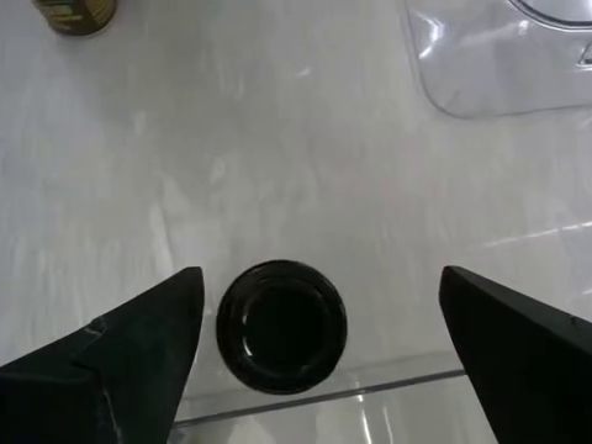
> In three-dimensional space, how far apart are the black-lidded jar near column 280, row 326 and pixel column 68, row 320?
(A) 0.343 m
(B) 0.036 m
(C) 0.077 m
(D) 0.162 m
(D) 0.162 m
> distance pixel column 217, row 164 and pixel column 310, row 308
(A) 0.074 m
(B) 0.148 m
(B) 0.148 m
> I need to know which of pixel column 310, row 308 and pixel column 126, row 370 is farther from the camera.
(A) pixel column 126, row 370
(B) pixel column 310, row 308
(B) pixel column 310, row 308
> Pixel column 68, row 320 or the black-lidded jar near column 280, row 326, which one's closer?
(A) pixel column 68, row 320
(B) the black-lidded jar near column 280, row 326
(B) the black-lidded jar near column 280, row 326
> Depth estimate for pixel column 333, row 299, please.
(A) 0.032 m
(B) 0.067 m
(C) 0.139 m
(C) 0.139 m
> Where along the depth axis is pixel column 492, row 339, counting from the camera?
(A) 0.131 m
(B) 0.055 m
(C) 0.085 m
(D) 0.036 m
(C) 0.085 m
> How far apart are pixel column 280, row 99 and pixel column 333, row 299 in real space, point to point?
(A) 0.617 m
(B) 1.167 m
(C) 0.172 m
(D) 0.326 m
(C) 0.172 m
